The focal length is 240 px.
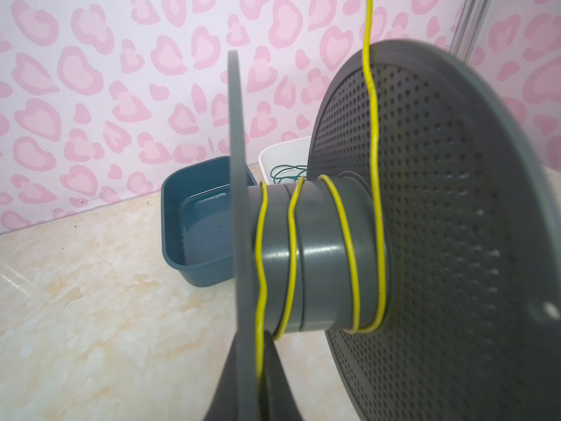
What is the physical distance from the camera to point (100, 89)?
40.6cm

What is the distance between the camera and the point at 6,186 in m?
0.434

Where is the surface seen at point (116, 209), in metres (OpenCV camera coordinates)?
(-0.367, -0.001, 0.483)

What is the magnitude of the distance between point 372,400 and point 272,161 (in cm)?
41.9

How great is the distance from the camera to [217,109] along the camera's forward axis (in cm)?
50.1

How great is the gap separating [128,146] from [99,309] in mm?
318

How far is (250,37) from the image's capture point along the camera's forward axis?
0.449 m

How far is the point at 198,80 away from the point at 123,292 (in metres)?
0.391

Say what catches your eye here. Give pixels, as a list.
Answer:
- yellow wire (373,109)
- grey spool (317,247)

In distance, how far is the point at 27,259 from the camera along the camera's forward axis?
1.303ft

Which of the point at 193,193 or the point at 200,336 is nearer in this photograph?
the point at 200,336

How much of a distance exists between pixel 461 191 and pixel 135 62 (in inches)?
20.64

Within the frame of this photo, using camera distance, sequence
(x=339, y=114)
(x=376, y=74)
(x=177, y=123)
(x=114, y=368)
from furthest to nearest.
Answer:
(x=177, y=123) > (x=114, y=368) > (x=339, y=114) > (x=376, y=74)

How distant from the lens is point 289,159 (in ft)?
1.670

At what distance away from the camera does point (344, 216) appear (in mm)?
102

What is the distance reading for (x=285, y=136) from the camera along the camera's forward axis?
0.591 metres

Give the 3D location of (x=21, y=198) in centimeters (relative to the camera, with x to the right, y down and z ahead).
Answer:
(-58.0, -2.5, 45.7)

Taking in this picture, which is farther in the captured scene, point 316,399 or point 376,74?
point 316,399
